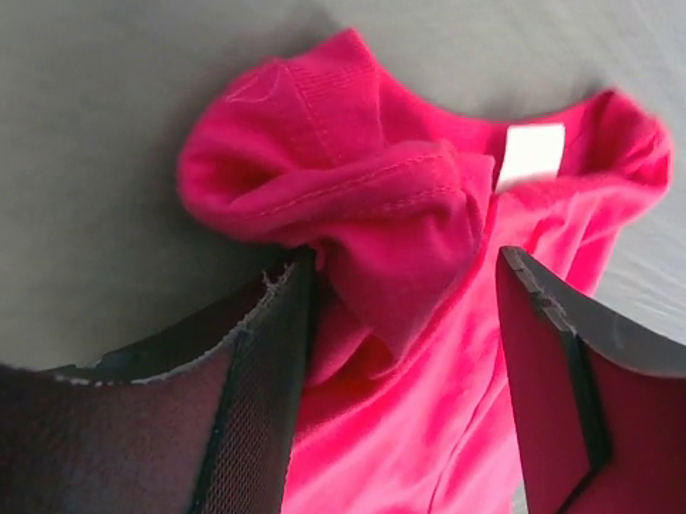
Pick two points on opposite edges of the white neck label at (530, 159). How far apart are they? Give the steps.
Actual size ≈ 2.0 cm
Edges: (530, 125), (530, 179)
Apparent size = 179 − 125 = 54 px
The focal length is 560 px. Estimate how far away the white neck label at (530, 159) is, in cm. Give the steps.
Distance from the camera = focal length × actual size ÷ apparent size = 560 × 2.0 ÷ 54 = 20.7 cm
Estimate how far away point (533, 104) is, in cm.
21.5
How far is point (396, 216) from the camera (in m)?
0.12
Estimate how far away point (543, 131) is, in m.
0.21
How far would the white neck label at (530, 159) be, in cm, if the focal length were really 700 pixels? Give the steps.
Distance from the camera = focal length × actual size ÷ apparent size = 700 × 2.0 ÷ 54 = 25.9 cm
